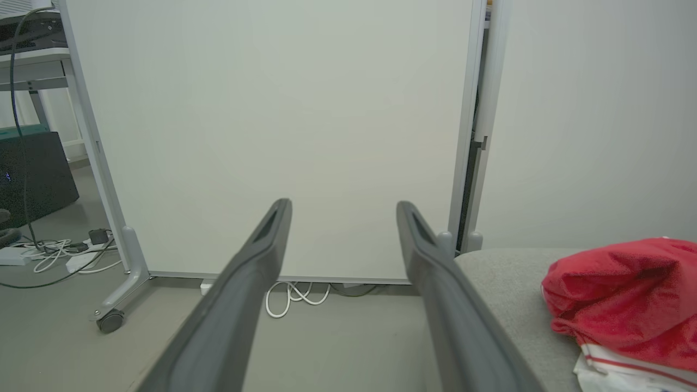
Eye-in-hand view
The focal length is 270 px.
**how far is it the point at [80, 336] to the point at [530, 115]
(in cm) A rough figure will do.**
about 133 centimeters

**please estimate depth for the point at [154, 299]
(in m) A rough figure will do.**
about 0.85 meters

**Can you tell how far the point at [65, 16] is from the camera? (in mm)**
about 617 millimeters

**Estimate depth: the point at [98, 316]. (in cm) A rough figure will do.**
about 71 centimeters

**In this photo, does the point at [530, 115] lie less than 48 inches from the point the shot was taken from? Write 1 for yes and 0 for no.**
1

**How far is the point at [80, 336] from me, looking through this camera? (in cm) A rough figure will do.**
about 71 centimeters

